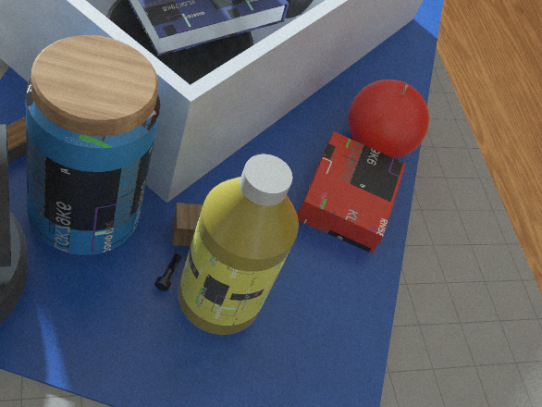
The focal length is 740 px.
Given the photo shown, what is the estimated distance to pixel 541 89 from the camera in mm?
2262

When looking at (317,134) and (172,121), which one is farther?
(317,134)

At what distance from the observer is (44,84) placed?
448 mm

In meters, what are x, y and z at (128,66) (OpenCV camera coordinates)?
(-0.091, -0.088, 0.474)

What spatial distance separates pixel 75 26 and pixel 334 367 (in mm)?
319

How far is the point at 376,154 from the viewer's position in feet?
2.155

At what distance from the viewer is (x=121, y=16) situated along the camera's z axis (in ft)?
2.193

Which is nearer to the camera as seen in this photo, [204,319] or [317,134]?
[204,319]

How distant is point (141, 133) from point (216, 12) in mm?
216

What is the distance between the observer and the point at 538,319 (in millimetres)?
632

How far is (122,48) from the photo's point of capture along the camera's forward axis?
482mm

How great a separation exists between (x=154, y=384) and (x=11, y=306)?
0.111 metres

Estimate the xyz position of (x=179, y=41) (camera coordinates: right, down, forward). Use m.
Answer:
(-0.079, -0.140, 0.640)

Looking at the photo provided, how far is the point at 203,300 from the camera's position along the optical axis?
0.517m

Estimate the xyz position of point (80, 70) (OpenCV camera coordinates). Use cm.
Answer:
(-11.8, -8.3, 46.2)

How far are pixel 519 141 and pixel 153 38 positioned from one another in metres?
1.662

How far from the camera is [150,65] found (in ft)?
1.574

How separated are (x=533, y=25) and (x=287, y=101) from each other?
80.41 inches

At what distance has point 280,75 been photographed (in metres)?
0.618

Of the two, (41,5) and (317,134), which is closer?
(41,5)
